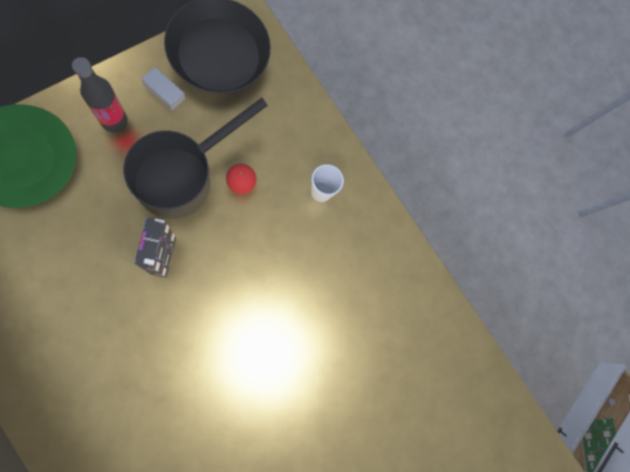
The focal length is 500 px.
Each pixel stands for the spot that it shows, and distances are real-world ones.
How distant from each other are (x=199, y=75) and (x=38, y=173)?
1.360 ft

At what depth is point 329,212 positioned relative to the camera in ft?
3.819

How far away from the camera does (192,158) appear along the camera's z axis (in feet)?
3.740

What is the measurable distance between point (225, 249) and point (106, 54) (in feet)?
3.332

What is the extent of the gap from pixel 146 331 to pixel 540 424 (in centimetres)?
91.4

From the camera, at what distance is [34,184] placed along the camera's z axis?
1.080 metres

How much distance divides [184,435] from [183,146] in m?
0.618

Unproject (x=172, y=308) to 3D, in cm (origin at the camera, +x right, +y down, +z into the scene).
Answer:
(-30.5, 15.7, 107.3)

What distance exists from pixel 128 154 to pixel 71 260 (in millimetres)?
259

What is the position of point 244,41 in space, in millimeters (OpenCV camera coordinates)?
(-168, -466, 1215)

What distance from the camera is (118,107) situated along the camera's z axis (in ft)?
3.488

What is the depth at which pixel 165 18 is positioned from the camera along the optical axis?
5.678ft

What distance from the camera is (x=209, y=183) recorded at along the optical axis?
1093mm

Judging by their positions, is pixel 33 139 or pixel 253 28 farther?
pixel 253 28

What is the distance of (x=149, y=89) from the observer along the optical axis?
1.156 meters

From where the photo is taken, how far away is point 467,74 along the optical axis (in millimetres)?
2297

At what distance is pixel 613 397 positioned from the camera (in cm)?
178.9

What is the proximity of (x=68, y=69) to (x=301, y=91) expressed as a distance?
0.924 meters

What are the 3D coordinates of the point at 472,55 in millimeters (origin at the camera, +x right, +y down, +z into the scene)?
(727, -835, 2320)
